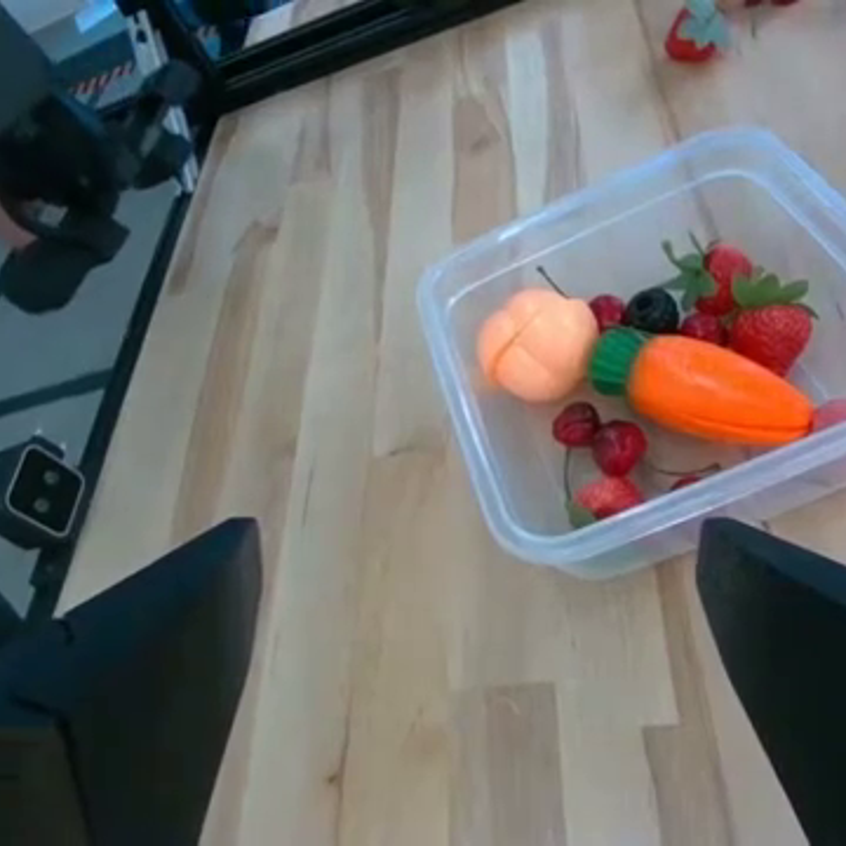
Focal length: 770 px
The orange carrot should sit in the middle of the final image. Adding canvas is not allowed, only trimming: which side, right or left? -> Left
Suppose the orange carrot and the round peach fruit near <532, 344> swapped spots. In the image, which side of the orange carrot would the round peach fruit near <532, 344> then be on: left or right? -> Right
